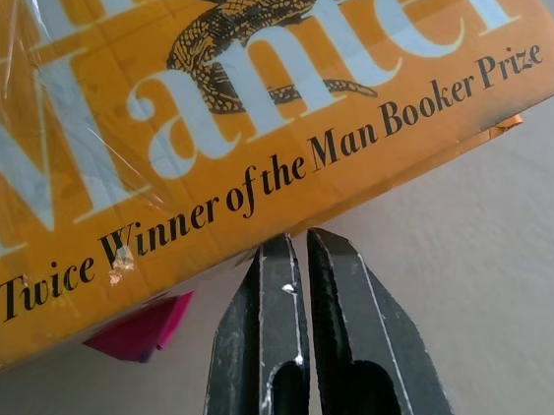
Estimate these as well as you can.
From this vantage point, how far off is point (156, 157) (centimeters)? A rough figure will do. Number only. 9
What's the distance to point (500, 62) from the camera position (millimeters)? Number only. 97
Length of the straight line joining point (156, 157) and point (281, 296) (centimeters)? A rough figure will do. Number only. 5
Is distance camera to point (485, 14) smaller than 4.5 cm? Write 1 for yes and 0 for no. 0
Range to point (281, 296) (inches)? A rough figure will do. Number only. 3
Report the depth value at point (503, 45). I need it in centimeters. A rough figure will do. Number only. 10
